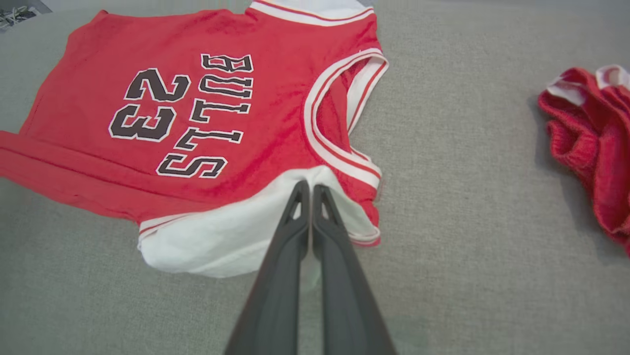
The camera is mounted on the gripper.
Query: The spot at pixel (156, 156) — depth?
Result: 23.4 centimetres
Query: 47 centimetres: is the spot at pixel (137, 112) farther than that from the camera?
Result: No
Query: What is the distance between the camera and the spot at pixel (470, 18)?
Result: 27.3 centimetres
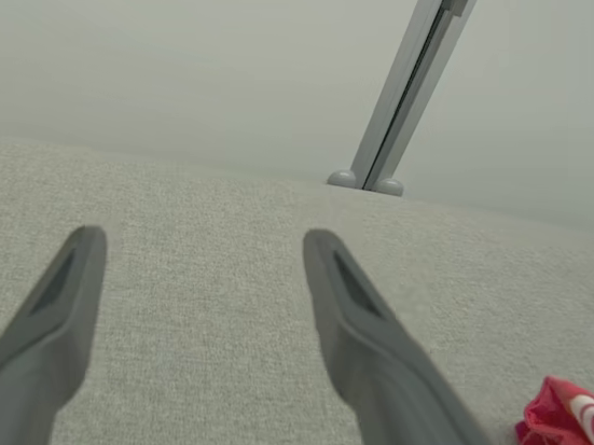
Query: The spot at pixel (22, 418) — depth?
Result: 6.5 centimetres
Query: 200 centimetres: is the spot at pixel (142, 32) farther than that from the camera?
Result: No
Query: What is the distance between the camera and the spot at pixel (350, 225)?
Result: 38.6 centimetres
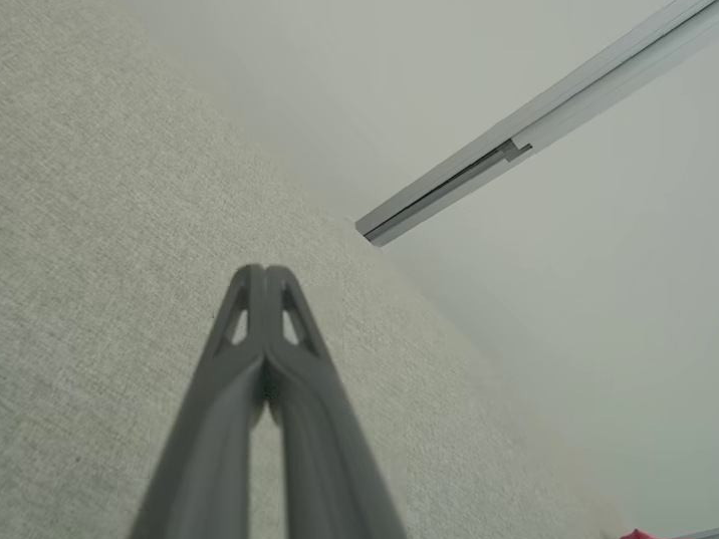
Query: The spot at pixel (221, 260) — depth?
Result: 25.6 centimetres
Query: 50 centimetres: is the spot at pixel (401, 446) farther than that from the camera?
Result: No
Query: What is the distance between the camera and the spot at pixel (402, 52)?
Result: 64.3 centimetres
